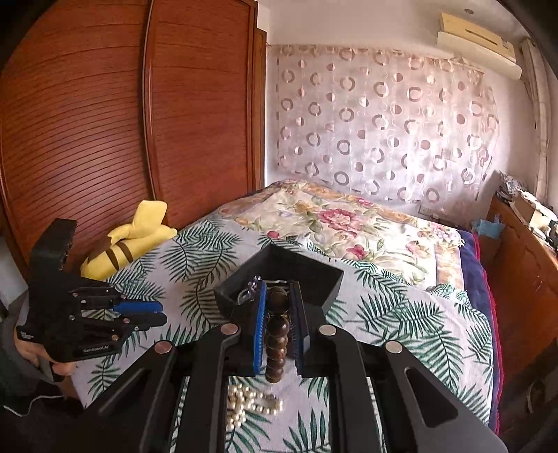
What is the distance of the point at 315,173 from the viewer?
2.18 metres

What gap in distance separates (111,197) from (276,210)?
2.729 feet

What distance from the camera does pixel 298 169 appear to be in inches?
89.03

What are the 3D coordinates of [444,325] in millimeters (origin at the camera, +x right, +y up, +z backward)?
(267, -146, -243)

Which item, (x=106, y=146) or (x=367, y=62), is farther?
(x=367, y=62)

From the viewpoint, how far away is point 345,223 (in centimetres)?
111.9

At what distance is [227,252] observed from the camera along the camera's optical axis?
0.42 metres

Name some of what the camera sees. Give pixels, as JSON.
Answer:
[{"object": "wooden wardrobe", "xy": [105, 122]}, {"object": "dark bead bracelet", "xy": [277, 328]}]

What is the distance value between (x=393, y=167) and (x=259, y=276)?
1.91m

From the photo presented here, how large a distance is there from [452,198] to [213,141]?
6.625ft

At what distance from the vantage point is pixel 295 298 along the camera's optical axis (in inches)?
4.10

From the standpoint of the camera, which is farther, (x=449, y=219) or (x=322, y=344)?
(x=449, y=219)

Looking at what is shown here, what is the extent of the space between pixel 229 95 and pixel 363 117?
1.28 meters

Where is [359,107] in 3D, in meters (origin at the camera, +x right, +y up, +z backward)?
(0.752, 1.179, -1.628)

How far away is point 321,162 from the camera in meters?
2.10

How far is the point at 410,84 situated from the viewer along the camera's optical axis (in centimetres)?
125.9

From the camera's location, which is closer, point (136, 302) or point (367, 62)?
point (136, 302)

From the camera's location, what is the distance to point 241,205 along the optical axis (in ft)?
3.82
